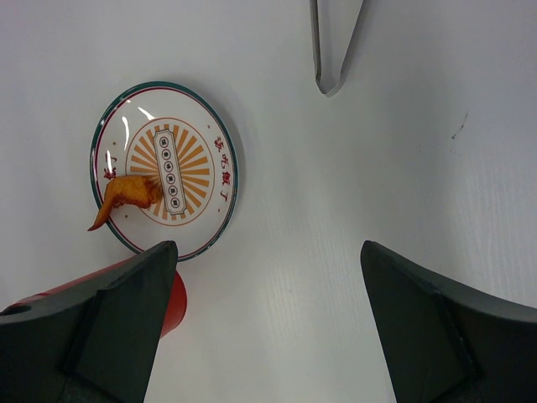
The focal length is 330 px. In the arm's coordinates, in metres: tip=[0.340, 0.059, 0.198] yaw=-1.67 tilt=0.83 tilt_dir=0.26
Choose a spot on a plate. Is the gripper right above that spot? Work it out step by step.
Plate: pixel (159, 130)
Going straight down, the gripper lands at: (338, 205)
Gap right in the picture ≈ -0.202 m
Gap up in the picture ≈ 0.080 m
Picture right, in the arm's axes = (cos(yaw), sin(yaw)) = (cos(-1.67), sin(-1.67)) = (-0.099, -0.995)
Picture up, in the arm's axes = (-sin(yaw), cos(yaw)) = (0.995, -0.099)
Move = gap right × picture right + gap up × picture up = -0.202 × (-0.099, -0.995) + 0.080 × (0.995, -0.099) = (0.100, 0.193) m
Goal = tip + move = (0.340, 0.059) + (0.100, 0.193) = (0.440, 0.252) m
Distance to move = √(0.100² + 0.193²) = 0.217 m
Lined up (within 0.02 m)? 0.217 ≥ 0.02, so no
